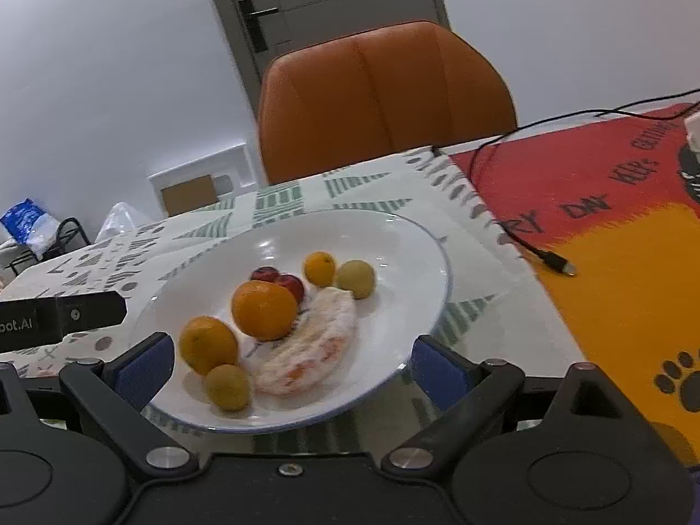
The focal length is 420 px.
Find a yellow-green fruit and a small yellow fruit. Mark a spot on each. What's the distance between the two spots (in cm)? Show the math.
Yellow-green fruit: at (354, 276), depth ≈ 27.1 cm
Small yellow fruit: at (320, 266), depth ≈ 29.0 cm
Offset across the image ≈ 2.2 cm
Depth offset = 29.0 - 27.1 = 1.9 cm
Distance = √(offset across the image² + depth offset²) = √(2.2² + 1.9²) = 2.9 cm
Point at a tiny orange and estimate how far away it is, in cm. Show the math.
Location: (265, 309)
Edges: (232, 298), (293, 321)
Span in pixels = √((293 - 232)² + (321 - 298)²) = 65 px
Actual span ≈ 4.1 cm
Distance = focal length × actual span / span in pixels = 420 × 4.1 / 65 = 26.5 cm
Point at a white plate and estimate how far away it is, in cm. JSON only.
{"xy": [406, 302], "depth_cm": 24.1}
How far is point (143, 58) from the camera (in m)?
1.571
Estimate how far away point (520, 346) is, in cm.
19.6
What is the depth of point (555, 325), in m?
0.186
